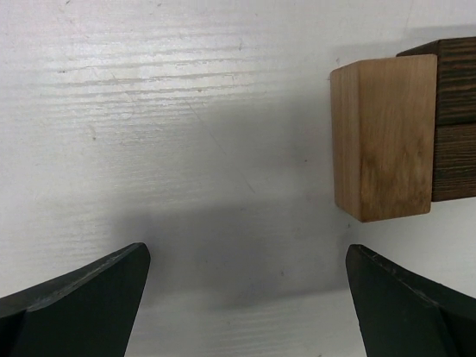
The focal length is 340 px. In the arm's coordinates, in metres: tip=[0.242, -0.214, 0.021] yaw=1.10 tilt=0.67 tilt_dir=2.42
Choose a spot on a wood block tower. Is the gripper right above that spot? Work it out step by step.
Wood block tower: pixel (392, 139)
Going straight down, the gripper lands at: (245, 246)
Gap right in the image ≈ 0.049 m
Gap up in the image ≈ 0.050 m
Image right, in the arm's axes = (cos(yaw), sin(yaw)) = (cos(1.10), sin(1.10)) = (0.454, 0.891)
Image up, in the arm's axes = (-sin(yaw), cos(yaw)) = (-0.891, 0.454)
Move = gap right × image right + gap up × image up = 0.049 × (0.454, 0.891) + 0.050 × (-0.891, 0.454) = (-0.022, 0.066) m
New position = tip + move = (0.242, -0.214) + (-0.022, 0.066) = (0.220, -0.148) m
Distance to move = √((-0.022)² + 0.066²) = 0.070 m
Lined up (within 0.02 m)? 0.070 ≥ 0.02, so no
